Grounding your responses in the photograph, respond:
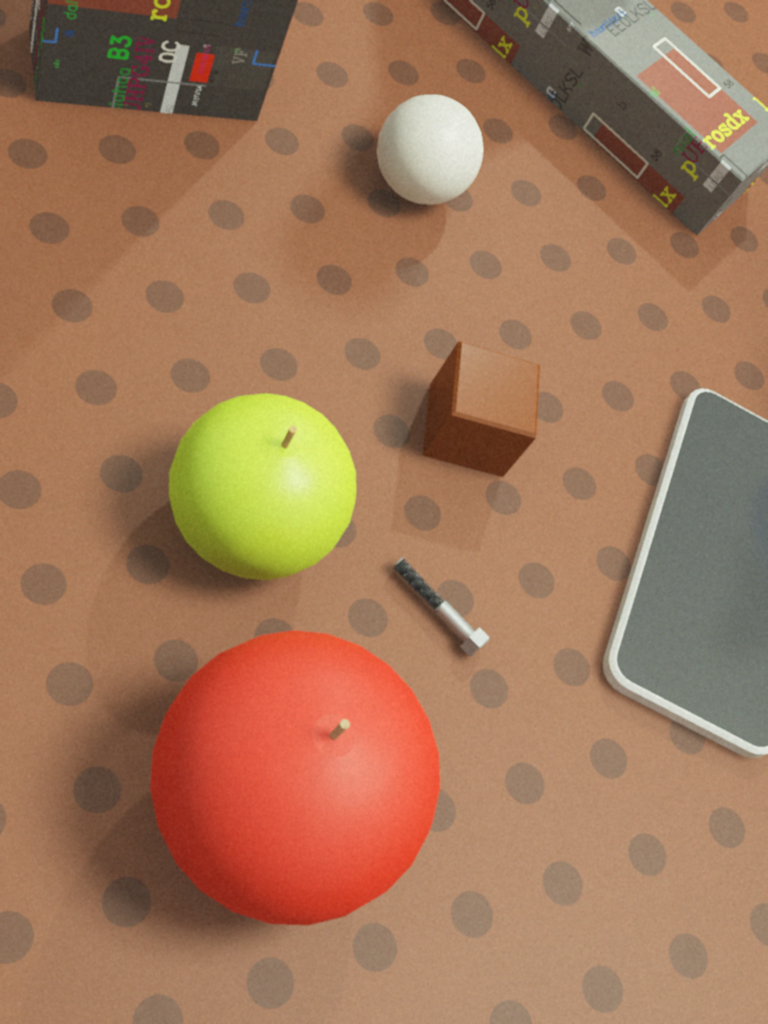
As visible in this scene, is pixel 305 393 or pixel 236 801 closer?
pixel 236 801

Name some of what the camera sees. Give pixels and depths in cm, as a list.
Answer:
- block (482, 410): 46.5 cm

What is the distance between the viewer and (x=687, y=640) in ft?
1.571

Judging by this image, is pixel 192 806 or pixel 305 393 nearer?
pixel 192 806

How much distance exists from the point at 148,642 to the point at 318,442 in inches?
3.35

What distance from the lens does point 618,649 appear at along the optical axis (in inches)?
18.40

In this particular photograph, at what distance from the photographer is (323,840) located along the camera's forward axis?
13.33 inches

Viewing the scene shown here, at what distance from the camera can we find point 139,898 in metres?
0.385

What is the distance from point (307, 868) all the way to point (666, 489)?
0.235 m

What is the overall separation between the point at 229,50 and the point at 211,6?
0.075ft

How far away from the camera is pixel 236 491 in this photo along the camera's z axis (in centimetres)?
39.8

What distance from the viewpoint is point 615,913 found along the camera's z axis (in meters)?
0.431

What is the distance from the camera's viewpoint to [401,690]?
0.368m

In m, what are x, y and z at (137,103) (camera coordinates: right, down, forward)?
(-0.097, -0.160, 0.514)

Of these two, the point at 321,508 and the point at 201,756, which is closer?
the point at 201,756

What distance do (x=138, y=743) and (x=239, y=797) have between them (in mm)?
77

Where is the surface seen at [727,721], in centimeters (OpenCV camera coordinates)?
(12.3, 7.5, 46.8)

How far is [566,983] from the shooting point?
415mm
